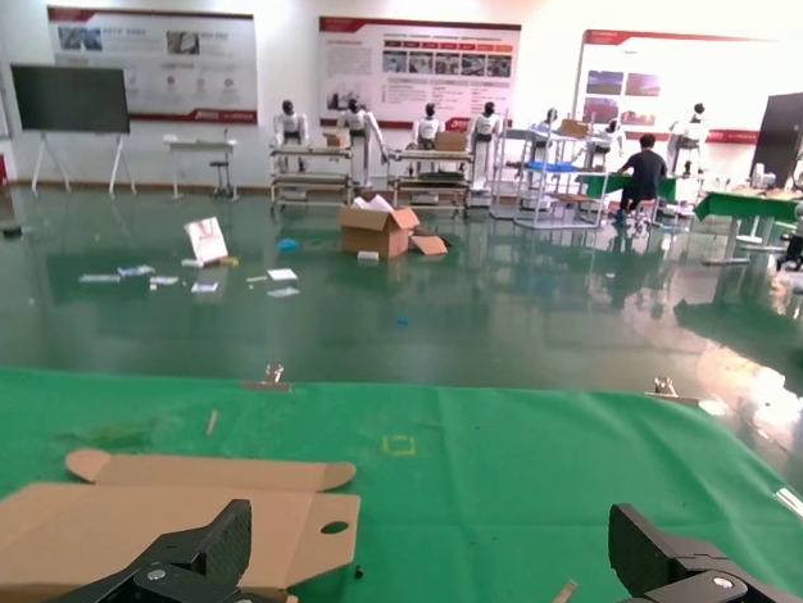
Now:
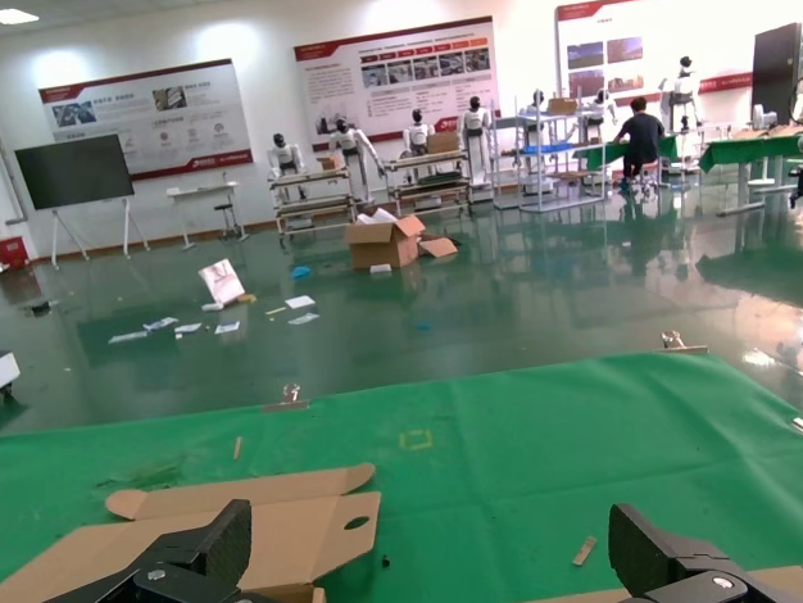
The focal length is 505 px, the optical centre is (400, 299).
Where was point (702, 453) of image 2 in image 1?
[687, 509]
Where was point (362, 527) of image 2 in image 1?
[341, 534]
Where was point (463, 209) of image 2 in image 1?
[458, 211]
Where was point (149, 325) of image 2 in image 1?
[124, 270]
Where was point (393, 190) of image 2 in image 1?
[393, 179]
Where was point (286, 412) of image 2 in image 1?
[267, 392]
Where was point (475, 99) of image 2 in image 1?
[490, 104]
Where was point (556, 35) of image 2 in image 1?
[580, 57]
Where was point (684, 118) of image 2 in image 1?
[687, 163]
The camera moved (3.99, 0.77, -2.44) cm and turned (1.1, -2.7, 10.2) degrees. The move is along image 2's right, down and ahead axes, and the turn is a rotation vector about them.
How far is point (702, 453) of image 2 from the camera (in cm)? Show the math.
Match in image 1: (687, 509)
Lens distortion: small
Corrected for the turn = (687, 509) rotated by (-1.1, 2.7, -10.2) degrees = (757, 468)
Parallax in x = 757 − 702 = 55 px
Pixels from centre = 757 − 400 = 357 px
Depth = (focal length × move right − pixels from centre × move ahead) ÷ parallax = (505 × 3.99 − 357 × (-2.44)) ÷ 55 = (2014.95 − (-871.08)) ÷ 55 = 2886.03 ÷ 55 = 52.5 cm
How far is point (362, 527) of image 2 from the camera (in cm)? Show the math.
Match in image 1: (341, 534)
Lens distortion: small
Corrected for the turn = (341, 534) rotated by (-1.1, 2.7, -10.2) degrees = (408, 550)
Parallax in x = 408 − 362 = 46 px
Pixels from centre = 408 − 400 = 8 px
Depth = (focal length × move right − pixels from centre × move ahead) ÷ parallax = (505 × 3.99 − 8 × (-2.44)) ÷ 46 = (2014.95 − (-19.52)) ÷ 46 = 2034.47 ÷ 46 = 44.2 cm
